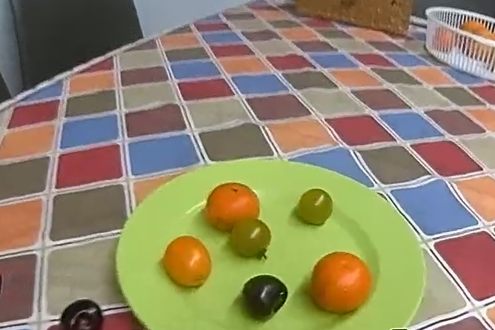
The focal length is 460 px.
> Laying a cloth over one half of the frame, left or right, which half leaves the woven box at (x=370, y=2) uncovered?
Left.
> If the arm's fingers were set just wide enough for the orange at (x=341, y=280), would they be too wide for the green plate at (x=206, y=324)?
No.
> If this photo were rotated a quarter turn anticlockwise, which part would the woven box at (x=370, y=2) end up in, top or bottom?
Top.
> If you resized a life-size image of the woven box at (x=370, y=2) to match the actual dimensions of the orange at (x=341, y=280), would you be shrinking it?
Yes.
